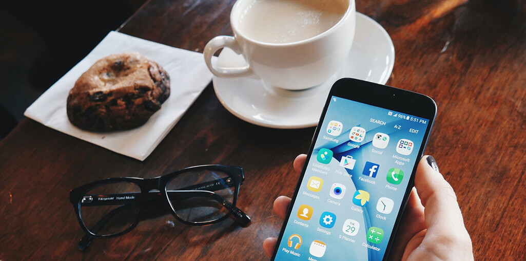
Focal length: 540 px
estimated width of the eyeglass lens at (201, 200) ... 5.2 cm
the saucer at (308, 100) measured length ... 15.5 cm
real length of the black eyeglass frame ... 13.1 cm
